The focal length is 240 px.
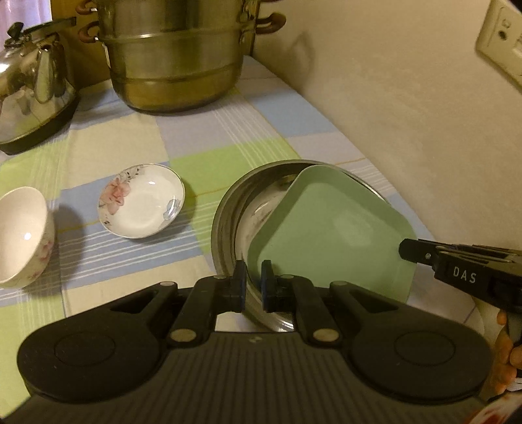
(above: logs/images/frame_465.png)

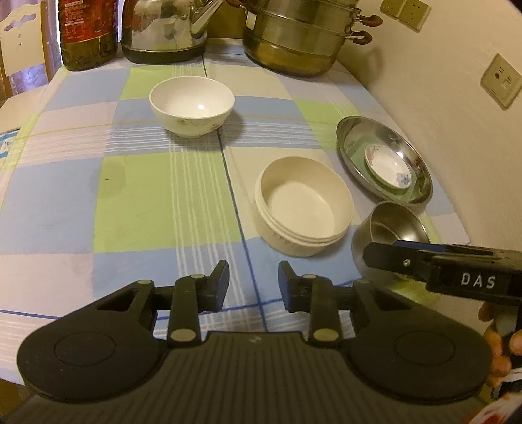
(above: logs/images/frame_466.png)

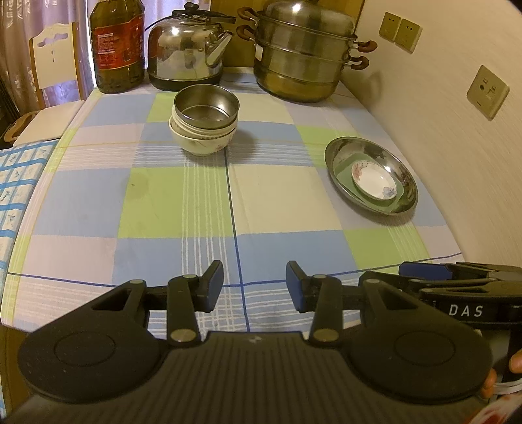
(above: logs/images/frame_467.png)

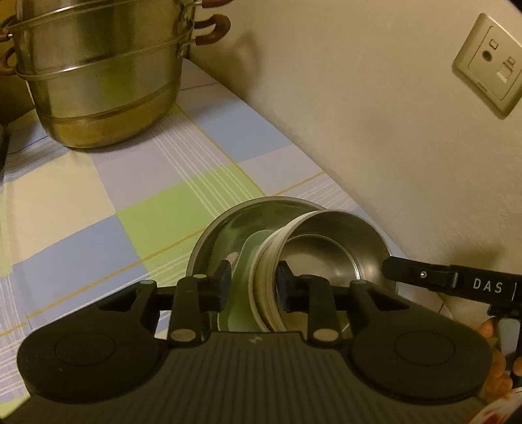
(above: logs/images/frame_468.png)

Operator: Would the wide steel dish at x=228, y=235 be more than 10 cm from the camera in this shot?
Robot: Yes.
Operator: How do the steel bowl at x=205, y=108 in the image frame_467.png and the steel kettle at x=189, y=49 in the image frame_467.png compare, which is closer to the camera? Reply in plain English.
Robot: Between the steel bowl at x=205, y=108 in the image frame_467.png and the steel kettle at x=189, y=49 in the image frame_467.png, the lens is nearest to the steel bowl.
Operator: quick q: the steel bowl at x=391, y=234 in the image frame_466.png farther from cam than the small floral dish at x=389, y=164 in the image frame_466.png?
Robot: No.
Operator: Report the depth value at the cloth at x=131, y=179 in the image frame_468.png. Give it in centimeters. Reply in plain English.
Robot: The z-distance from the camera to the cloth at x=131, y=179 in the image frame_468.png is 29.2 cm.
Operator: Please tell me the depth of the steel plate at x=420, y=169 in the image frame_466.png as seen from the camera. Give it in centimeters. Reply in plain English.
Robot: Relative to the camera, the steel plate at x=420, y=169 in the image frame_466.png sits at a depth of 39.4 cm.
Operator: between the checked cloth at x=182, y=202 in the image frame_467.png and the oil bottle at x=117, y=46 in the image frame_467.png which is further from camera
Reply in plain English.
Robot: For the checked cloth at x=182, y=202 in the image frame_467.png versus the oil bottle at x=117, y=46 in the image frame_467.png, the deeper object is the oil bottle.
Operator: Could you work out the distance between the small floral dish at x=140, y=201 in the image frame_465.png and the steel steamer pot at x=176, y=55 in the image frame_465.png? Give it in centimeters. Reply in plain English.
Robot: The straight-line distance between the small floral dish at x=140, y=201 in the image frame_465.png and the steel steamer pot at x=176, y=55 in the image frame_465.png is 21.3 cm.
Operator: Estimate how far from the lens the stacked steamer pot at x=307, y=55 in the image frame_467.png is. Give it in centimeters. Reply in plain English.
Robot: The distance from the camera to the stacked steamer pot at x=307, y=55 in the image frame_467.png is 50.7 cm.
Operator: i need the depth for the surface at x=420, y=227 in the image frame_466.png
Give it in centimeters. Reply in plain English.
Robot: The depth at the surface at x=420, y=227 in the image frame_466.png is 28.3 cm.
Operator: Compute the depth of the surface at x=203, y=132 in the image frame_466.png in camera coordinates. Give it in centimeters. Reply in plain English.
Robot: Relative to the camera, the surface at x=203, y=132 in the image frame_466.png sits at a depth of 32.8 cm.
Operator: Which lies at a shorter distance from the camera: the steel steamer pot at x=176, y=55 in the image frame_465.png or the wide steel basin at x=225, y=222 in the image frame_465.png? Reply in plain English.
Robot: Of the steel steamer pot at x=176, y=55 in the image frame_465.png and the wide steel basin at x=225, y=222 in the image frame_465.png, the camera is closer to the wide steel basin.
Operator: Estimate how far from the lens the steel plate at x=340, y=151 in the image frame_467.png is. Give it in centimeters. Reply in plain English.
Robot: The image puts the steel plate at x=340, y=151 in the image frame_467.png at a depth of 46.6 cm.
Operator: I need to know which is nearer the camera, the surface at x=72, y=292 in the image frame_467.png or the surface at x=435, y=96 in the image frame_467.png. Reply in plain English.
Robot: Weighing the surface at x=72, y=292 in the image frame_467.png against the surface at x=435, y=96 in the image frame_467.png for camera distance, the nearer is the surface at x=72, y=292 in the image frame_467.png.
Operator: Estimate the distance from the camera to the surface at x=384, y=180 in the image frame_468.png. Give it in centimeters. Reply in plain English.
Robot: The surface at x=384, y=180 in the image frame_468.png sits 31.1 cm from the camera.
